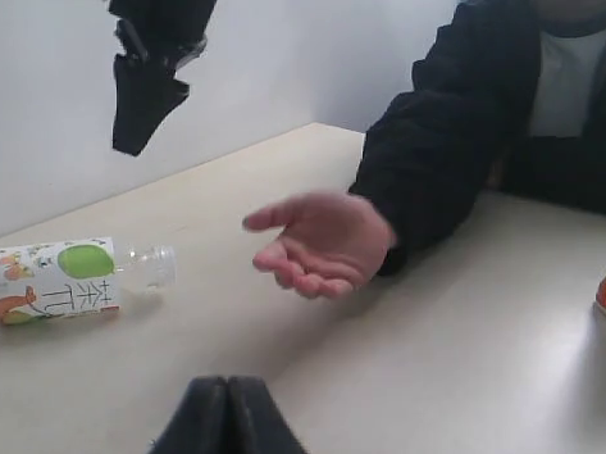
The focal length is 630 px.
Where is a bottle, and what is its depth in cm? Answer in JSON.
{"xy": [76, 277], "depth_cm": 56.2}
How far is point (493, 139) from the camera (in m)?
0.714
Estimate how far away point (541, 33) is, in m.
0.709
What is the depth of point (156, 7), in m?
0.408
